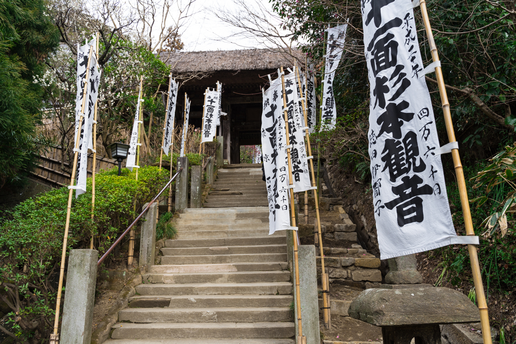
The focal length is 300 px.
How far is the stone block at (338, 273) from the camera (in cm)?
524.2
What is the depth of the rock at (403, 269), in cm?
260.5
